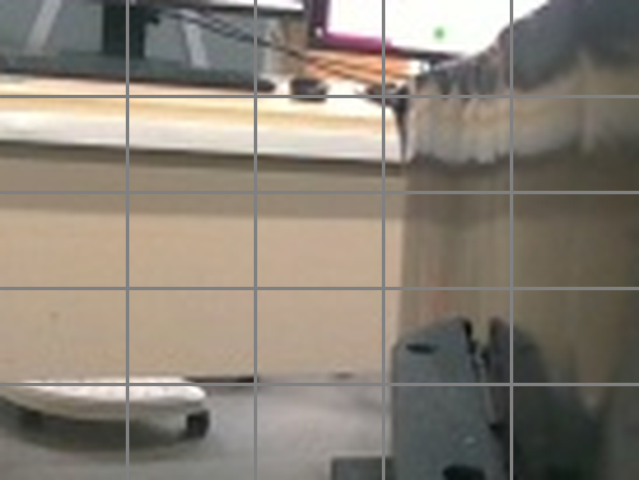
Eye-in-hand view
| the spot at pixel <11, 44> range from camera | 5.9 feet |
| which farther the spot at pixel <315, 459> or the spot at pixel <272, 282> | the spot at pixel <315, 459> |
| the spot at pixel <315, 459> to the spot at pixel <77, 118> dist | 3.0 feet |
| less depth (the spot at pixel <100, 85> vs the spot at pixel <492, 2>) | the spot at pixel <100, 85> |
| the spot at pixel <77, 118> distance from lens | 4.6 feet |
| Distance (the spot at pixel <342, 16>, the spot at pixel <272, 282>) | 1.8 feet |
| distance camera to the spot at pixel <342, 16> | 6.0 feet |
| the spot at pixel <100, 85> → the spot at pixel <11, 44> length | 1.0 feet |
